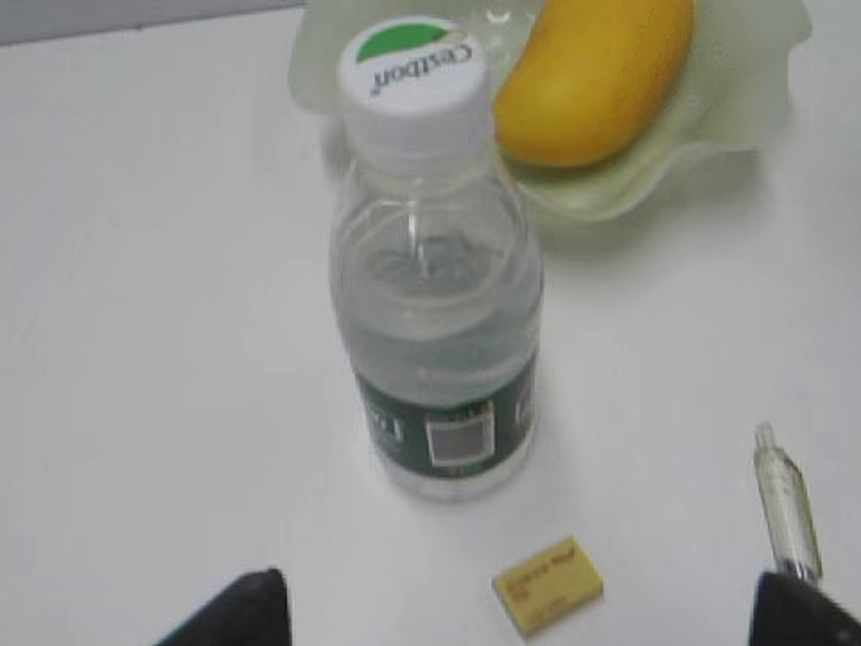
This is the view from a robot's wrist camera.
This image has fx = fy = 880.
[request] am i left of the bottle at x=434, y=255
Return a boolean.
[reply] false
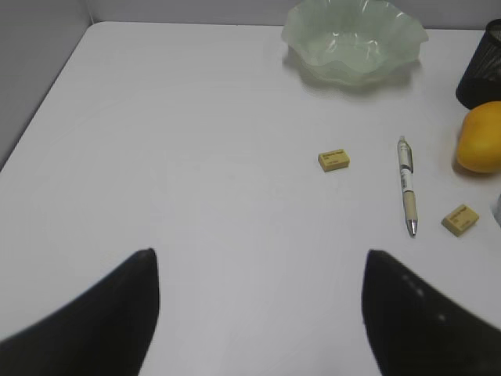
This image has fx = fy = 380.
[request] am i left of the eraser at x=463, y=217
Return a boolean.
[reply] true
